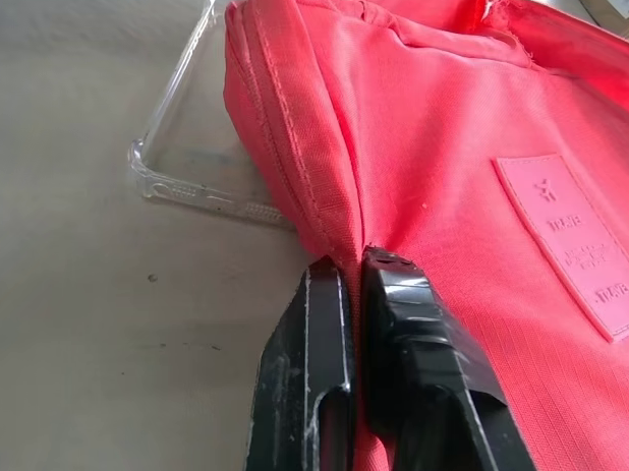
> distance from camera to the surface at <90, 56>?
approx. 15 cm
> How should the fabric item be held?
Grip it firmly by an edge.
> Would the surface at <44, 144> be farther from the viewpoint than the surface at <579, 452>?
yes
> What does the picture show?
A black gripper is pinching a red fabric item over a grey surface, with a clear plastic case partly underneath.
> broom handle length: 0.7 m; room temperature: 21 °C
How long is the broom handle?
The broom handle is 0.7 m long.
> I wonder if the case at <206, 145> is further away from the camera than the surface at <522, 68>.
no
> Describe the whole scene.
A red fabric item with stitched seams and a matching rectangular patch fills the right side of the view, held between two black gripper jaws. A clear plastic case lies partly beneath it on a grey surface. A few small dark specks are scattered on the surface.
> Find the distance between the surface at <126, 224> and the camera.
approx. 12 cm
